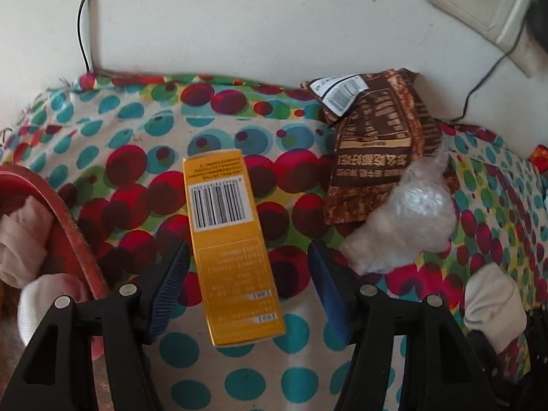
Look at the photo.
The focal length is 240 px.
Q1. Between the brown packet at (385, 127) and the yellow box at (237, 288), which is further from where the shot was taken?
A. the brown packet B. the yellow box
A1. A.

Q2. I'd like to know the width of the yellow box at (237, 288).
A. 0.083 metres B. 0.029 metres C. 0.041 metres D. 0.059 metres
A2. B.

